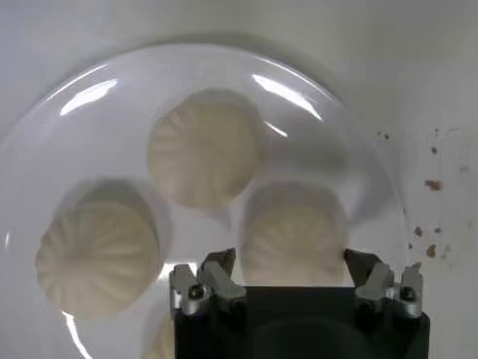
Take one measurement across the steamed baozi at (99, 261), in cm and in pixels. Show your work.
Physical span ≈ 7.6 cm
Opposite edges: (56, 219), (136, 298)
Apparent span = sqrt((136 - 56)^2 + (298 - 219)^2) = 112 px
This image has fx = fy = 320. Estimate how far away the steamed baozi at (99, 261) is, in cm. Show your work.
Depth = focal length * physical span / apparent span = 320 * 7.6 / 112 = 21.7 cm
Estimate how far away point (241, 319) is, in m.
0.140
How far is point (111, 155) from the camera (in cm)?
23.8
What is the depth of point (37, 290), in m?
0.229
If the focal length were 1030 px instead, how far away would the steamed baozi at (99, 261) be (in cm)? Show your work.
Depth = focal length * physical span / apparent span = 1030 * 7.6 / 112 = 69.9 cm
